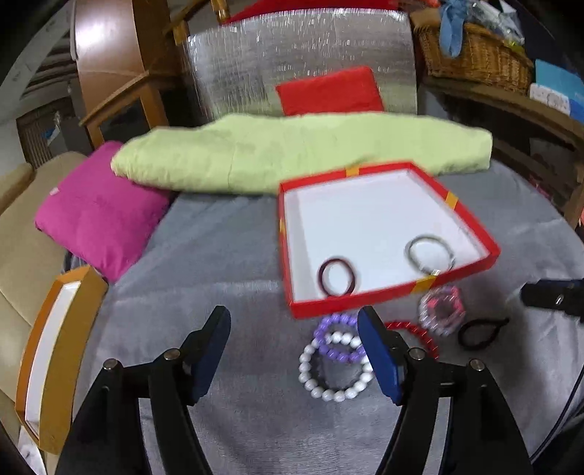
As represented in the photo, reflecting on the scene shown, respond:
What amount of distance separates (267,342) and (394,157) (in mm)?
410

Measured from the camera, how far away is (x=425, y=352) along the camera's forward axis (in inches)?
2.70

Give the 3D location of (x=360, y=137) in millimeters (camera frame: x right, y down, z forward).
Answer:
(142, -210, 424)

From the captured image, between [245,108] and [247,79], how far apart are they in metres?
0.137

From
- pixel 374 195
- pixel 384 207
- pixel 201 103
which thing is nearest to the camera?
pixel 384 207

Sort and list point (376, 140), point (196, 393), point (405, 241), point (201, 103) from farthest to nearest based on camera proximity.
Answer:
point (201, 103), point (376, 140), point (405, 241), point (196, 393)

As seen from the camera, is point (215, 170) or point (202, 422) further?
point (215, 170)

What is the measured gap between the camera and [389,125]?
17.76 inches

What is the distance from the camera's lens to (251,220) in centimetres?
37.9

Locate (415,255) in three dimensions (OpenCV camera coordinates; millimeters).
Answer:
(151, 20, 246)

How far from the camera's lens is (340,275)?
247 mm

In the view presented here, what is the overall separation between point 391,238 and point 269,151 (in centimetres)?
27.6

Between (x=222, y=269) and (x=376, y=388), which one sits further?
(x=222, y=269)

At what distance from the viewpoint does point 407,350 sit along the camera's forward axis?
71 mm

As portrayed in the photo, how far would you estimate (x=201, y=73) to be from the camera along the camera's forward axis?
2.404 feet

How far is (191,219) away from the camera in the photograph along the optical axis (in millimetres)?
417

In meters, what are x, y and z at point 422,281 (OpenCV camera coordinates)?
(0.129, 0.042, 0.193)

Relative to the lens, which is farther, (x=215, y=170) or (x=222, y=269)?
(x=215, y=170)

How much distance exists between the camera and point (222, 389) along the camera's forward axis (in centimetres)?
16.8

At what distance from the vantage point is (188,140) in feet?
1.320

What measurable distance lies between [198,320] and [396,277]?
0.234 meters

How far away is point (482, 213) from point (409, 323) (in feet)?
0.891

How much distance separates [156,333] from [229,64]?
3.264ft
